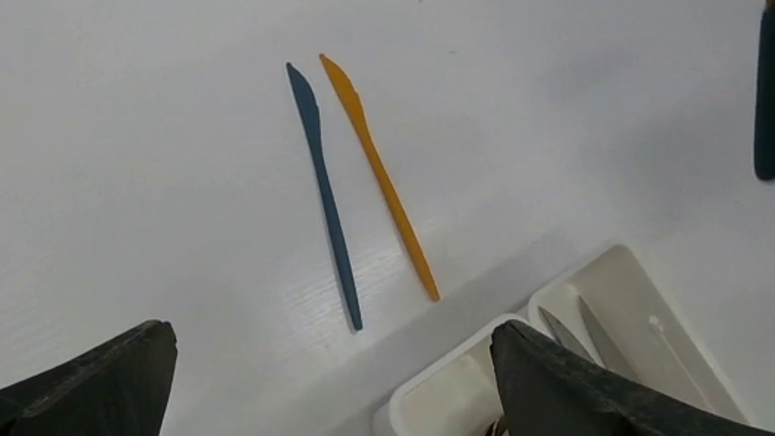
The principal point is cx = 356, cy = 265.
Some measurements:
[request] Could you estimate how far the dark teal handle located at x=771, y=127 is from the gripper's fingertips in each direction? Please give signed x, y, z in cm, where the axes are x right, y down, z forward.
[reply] (21.6, -8.6, 14.0)
